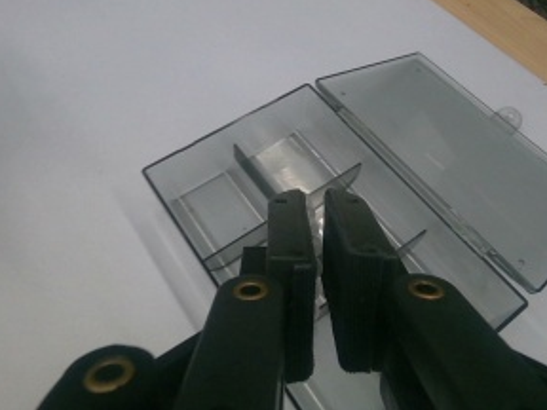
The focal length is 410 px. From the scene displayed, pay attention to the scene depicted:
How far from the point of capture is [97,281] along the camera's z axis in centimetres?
25.3

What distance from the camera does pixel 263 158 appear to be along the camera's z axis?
0.296 m

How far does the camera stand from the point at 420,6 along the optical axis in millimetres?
386

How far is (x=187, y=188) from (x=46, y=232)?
0.095 metres

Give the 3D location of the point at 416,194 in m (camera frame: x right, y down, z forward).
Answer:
(0.082, -0.006, 0.238)

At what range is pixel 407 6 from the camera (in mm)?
386

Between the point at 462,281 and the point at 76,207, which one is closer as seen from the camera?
the point at 462,281

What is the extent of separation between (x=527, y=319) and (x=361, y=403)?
0.371 ft

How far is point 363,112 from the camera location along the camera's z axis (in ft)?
1.055

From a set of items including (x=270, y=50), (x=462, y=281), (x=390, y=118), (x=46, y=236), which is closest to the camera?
(x=462, y=281)

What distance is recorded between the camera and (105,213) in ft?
0.904

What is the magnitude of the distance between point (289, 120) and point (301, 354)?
0.234m

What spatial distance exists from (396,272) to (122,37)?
1.191 ft

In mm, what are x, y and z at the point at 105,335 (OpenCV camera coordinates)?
(-97, 75, 238)

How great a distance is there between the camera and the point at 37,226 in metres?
0.270

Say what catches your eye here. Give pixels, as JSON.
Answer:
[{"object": "dividers", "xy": [295, 183]}]

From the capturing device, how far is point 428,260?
0.254m
